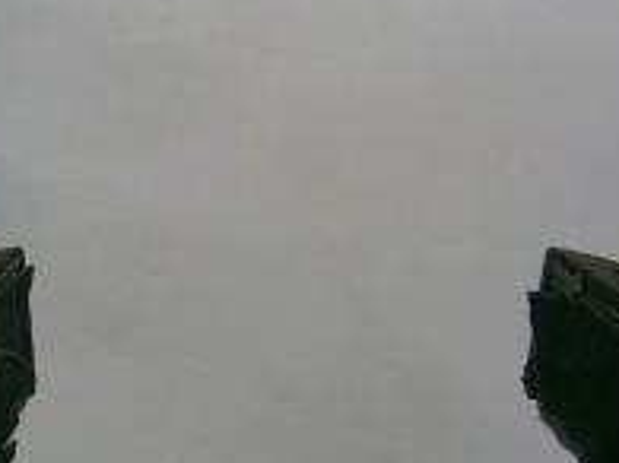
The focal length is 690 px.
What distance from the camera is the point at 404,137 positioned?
0.278m

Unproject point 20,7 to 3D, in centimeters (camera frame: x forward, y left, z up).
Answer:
(30.7, 13.4, 10.4)

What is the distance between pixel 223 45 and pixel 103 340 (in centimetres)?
15.2

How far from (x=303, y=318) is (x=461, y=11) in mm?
186

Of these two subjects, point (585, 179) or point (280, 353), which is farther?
point (585, 179)

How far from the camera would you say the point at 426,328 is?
0.226m

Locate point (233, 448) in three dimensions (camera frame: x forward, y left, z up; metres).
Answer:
(0.193, 0.022, -0.062)

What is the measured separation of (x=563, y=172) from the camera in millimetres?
274

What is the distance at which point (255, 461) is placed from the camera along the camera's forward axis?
0.192 m

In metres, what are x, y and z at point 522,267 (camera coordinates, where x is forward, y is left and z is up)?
(0.245, -0.071, -0.013)

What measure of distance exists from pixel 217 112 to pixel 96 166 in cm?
5.4

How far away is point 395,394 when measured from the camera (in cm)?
21.0

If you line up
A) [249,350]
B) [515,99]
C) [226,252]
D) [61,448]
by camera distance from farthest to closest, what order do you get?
[515,99] > [226,252] > [249,350] > [61,448]

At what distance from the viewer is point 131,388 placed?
0.656 feet

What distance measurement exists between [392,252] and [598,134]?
0.347ft

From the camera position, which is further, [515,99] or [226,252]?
[515,99]

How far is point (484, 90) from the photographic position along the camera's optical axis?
0.985ft

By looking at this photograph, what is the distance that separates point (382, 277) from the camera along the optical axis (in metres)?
0.236

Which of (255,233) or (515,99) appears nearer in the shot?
(255,233)

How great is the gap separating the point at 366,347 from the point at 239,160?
0.089 metres

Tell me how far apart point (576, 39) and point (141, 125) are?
19.8 centimetres

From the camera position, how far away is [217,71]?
0.957 feet

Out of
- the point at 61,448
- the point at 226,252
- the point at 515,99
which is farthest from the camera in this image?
the point at 515,99
